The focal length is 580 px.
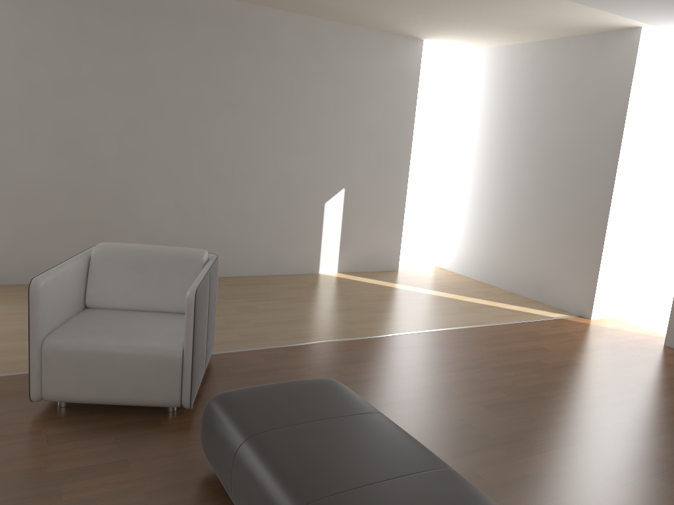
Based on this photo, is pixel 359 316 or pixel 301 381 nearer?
pixel 301 381

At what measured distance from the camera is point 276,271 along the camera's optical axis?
606cm

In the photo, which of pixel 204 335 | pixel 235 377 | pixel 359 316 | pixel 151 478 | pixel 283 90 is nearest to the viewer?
pixel 151 478

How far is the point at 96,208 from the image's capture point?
508 centimetres

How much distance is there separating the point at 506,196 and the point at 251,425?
4821 millimetres

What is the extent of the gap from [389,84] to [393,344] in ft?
10.5

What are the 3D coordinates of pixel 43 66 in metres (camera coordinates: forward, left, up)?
(4.67, 2.35, 1.49)

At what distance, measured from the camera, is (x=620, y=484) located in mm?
2624

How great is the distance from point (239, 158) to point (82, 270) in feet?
8.71

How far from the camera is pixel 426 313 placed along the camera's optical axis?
511cm

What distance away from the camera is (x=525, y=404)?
11.1 feet

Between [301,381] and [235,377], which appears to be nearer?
[301,381]

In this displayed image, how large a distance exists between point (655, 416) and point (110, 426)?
299cm

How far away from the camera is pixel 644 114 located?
17.0ft

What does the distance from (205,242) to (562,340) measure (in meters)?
3.32

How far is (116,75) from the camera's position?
4.95 metres

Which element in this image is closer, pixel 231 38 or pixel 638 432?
pixel 638 432

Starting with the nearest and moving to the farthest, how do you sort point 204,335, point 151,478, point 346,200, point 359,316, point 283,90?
point 151,478 → point 204,335 → point 359,316 → point 283,90 → point 346,200

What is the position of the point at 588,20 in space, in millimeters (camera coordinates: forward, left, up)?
(4908, -2111, 1951)

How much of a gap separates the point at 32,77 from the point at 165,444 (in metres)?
3.46

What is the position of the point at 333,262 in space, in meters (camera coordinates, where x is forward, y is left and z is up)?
(6.38, 0.04, -0.10)

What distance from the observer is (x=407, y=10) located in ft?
16.7

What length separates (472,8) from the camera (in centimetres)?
486
